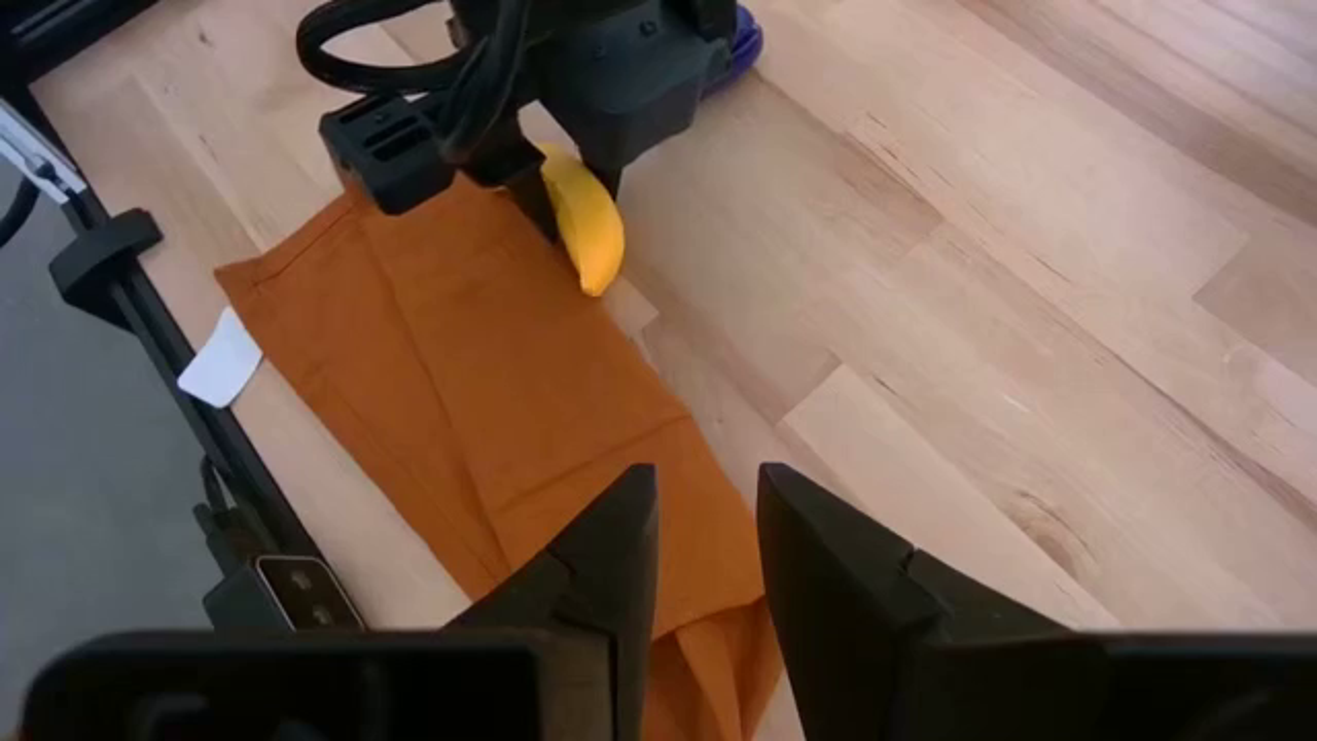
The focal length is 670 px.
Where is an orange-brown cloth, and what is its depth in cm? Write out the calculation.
Pixel: (468, 371)
Edge pixels: (431, 547), (646, 365)
Span in the image = √((646 − 431)² + (547 − 365)²) = 282 px
True span ≈ 13.1 cm
Distance = focal length × true span ÷ span in the image = 670 × 13.1 ÷ 282 = 31.1 cm
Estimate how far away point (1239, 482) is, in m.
0.28
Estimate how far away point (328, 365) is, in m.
0.34
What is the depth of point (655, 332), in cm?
33.2
